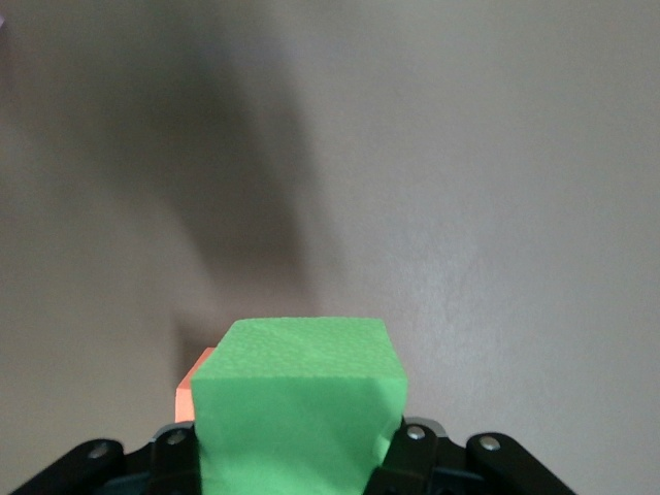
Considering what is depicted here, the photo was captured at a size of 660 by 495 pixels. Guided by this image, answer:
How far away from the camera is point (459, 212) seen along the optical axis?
0.275 meters

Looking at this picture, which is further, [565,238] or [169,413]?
[169,413]

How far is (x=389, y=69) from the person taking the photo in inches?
10.29

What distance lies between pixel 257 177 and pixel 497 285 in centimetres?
18.5

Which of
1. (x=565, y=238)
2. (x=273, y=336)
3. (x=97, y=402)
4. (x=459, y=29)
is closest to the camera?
(x=273, y=336)

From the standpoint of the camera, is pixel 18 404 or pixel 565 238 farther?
pixel 18 404

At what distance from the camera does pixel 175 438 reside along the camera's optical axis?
0.368ft

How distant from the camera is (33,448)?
1.008 ft

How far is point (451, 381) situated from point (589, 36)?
0.826 ft

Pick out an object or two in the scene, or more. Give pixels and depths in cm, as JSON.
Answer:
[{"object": "green block", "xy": [299, 402], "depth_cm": 11.0}]

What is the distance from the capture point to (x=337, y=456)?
113 mm

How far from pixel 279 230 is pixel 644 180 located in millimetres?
252

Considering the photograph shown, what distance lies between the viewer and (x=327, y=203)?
0.905 ft

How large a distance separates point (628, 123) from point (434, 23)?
146 mm

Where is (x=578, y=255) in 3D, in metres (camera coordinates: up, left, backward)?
(-0.004, -0.173, -0.279)

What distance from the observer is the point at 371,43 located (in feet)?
0.849

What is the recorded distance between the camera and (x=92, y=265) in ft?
0.933

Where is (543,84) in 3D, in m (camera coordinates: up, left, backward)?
(0.109, -0.140, -0.261)
